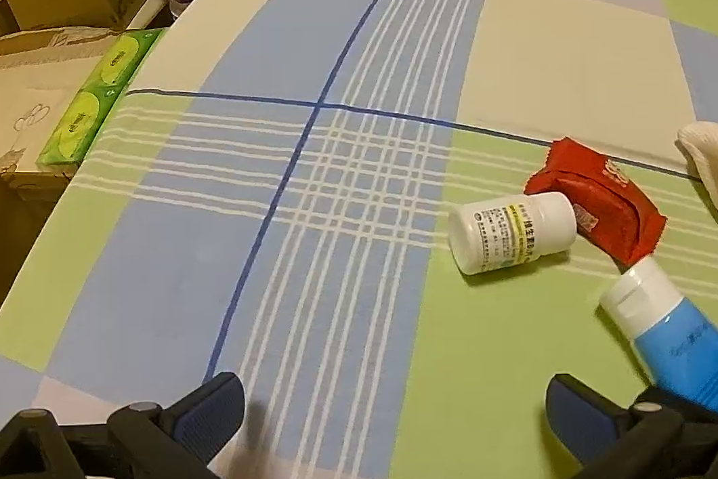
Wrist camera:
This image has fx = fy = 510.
So how far away from us is the bottle at (498, 233) in this picture?
a) 0.091 metres
b) 0.189 metres
b)

Figure out the length of the bottle at (498, 233).
a) 0.086 metres
b) 0.019 metres
c) 0.032 metres
d) 0.052 metres
d)

Not the length, the width: how wide is the bottle at (498, 233)?
a) 0.106 metres
b) 0.026 metres
c) 0.053 metres
b)

